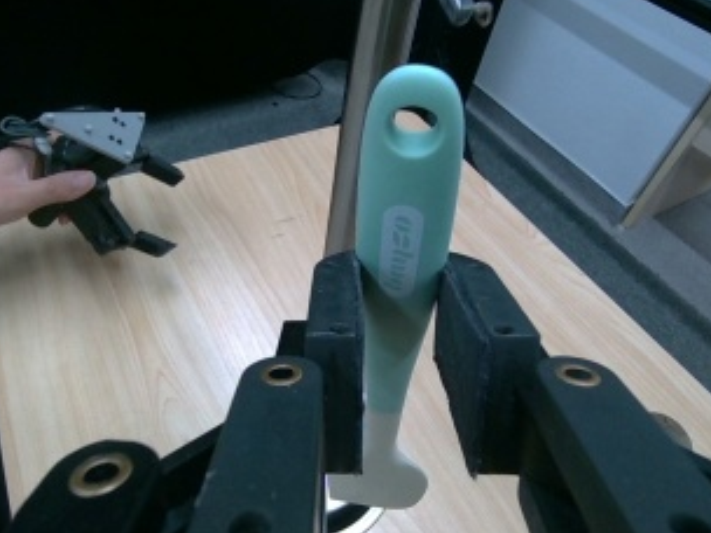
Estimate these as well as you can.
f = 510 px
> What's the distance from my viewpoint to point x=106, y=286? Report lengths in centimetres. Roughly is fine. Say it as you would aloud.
fifty-one centimetres
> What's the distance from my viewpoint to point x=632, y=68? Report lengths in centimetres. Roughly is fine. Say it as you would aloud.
one hundred thirty-nine centimetres
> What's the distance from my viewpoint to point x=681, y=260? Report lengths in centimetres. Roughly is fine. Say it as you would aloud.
one hundred fifty-four centimetres
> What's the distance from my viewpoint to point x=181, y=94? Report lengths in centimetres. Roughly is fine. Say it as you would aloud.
one hundred sixty-six centimetres
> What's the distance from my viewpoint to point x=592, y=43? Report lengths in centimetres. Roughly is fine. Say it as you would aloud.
one hundred forty-six centimetres
